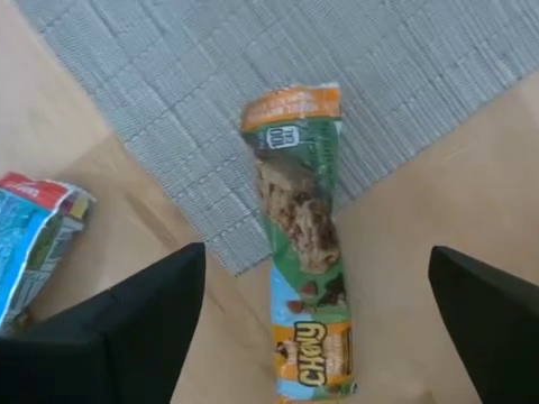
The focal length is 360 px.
Looking down the gripper's axis, how far ahead of the tips is the blue bar at (x=20, y=253) in centimeters? Leave out the unit. 2.3
What side-to-side motion aligns the claw with the green-and-orange granola bar at (x=300, y=225) in centimeters? Leave out the unit. Count right as positive. -0.6
The gripper must shift which way to line up with the blue bar at (x=20, y=253), left or right? left
